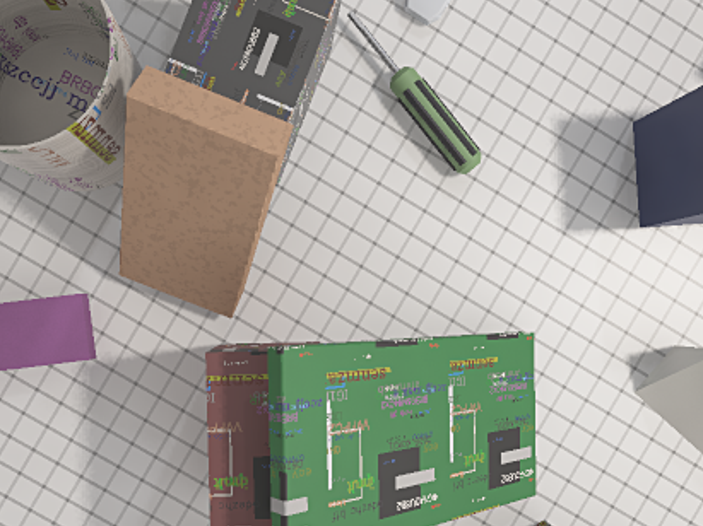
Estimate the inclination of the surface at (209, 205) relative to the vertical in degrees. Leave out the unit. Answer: 35
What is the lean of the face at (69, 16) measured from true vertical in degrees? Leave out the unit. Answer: 0
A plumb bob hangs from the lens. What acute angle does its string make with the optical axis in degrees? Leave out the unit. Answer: 7
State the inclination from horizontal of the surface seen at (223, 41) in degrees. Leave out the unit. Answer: 0
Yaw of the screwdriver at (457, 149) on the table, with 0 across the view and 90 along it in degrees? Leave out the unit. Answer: 51
